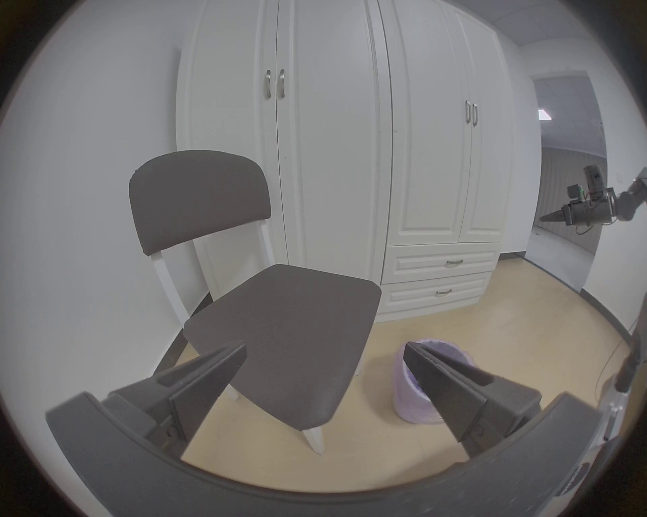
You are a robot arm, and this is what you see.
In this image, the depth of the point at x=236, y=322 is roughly 0.334 m.
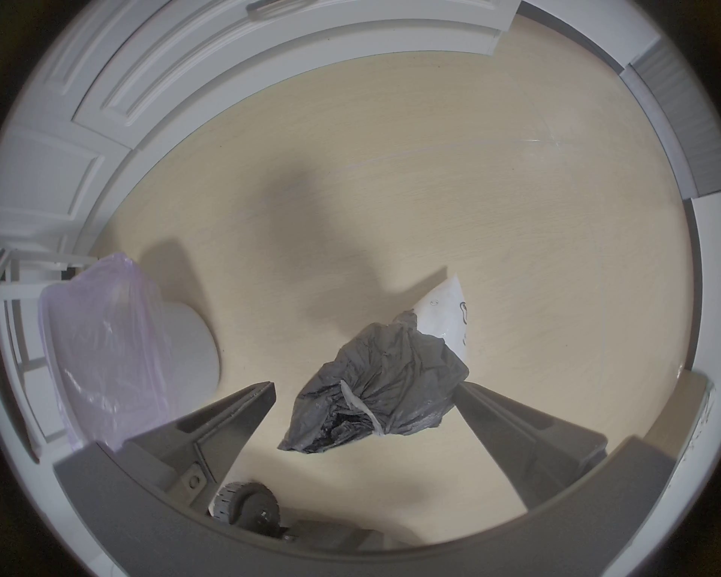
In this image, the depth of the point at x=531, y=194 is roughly 0.219 m.
